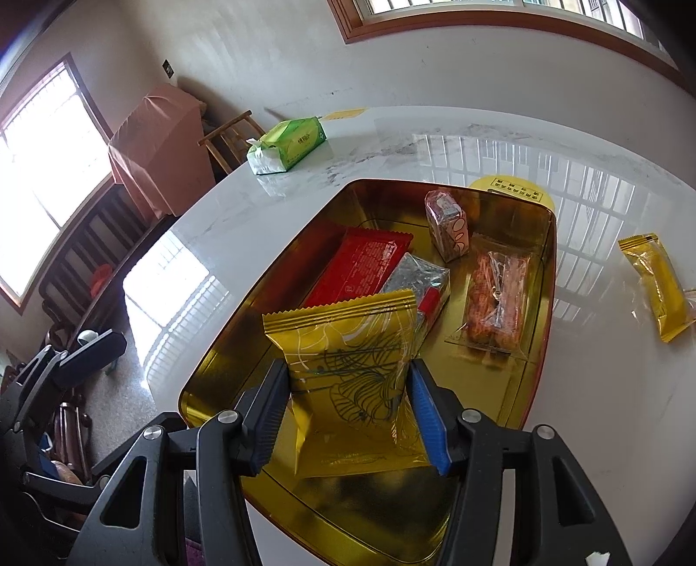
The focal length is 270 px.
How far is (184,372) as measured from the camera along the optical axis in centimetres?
22.5

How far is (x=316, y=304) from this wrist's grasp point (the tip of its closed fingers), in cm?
8.0

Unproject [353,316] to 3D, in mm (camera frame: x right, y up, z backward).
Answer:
(3, -9, -117)

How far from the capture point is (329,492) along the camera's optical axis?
0.418 ft

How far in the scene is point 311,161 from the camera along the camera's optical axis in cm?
42.0

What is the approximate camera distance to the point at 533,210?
148 mm

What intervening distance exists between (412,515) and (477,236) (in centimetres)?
20.3

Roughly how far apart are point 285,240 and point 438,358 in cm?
21.1

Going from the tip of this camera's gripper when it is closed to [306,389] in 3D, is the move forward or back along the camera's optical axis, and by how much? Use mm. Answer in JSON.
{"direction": "back", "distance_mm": 18}

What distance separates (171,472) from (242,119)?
1867 mm

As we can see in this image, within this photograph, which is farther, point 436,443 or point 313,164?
point 313,164

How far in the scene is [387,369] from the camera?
0.365ft

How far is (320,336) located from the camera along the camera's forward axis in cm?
11.6

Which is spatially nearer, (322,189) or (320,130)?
(322,189)

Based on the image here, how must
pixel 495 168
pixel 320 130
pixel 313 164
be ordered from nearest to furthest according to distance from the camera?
pixel 495 168
pixel 313 164
pixel 320 130

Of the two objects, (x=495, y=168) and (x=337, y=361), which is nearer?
(x=337, y=361)

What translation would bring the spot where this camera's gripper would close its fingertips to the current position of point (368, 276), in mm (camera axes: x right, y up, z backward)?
(15, 51, -71)

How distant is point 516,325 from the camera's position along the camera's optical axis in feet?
0.437

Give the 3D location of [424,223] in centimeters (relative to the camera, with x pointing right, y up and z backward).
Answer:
(6.8, 6.3, -22.3)

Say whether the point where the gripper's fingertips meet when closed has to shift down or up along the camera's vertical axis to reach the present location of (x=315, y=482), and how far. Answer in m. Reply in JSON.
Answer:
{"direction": "down", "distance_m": 0.077}

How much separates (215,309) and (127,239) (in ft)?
8.527

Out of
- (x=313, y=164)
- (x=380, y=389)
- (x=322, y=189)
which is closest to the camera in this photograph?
(x=380, y=389)

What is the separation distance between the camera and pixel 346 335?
11.5cm

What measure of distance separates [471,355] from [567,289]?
9.7 centimetres

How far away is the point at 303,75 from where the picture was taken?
3.439 ft

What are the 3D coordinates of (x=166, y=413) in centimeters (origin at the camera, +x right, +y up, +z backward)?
(-7.7, -5.0, -8.7)

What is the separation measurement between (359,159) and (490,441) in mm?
396
